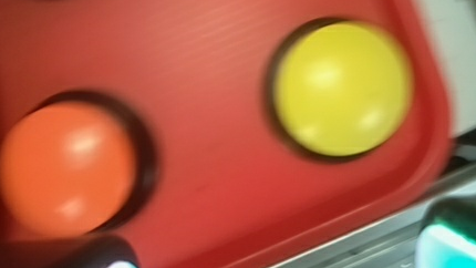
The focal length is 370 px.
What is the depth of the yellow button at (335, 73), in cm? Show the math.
Actual size ~ 6.9 cm
Opposite edges: (315, 30), (371, 149)
Size in the image = sqrt((371 - 315)**2 + (149 - 30)**2) = 132 px
Depth = focal length * actual size / size in the image = 370 * 6.9 / 132 = 19.3 cm
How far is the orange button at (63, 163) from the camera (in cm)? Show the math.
Actual size ~ 6.7 cm
Opposite edges: (38, 111), (95, 227)
Size in the image = sqrt((95 - 38)**2 + (227 - 111)**2) = 129 px
Depth = focal length * actual size / size in the image = 370 * 6.7 / 129 = 19.2 cm
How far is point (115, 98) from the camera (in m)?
0.218
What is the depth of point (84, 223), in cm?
18.8
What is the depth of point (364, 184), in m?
0.230
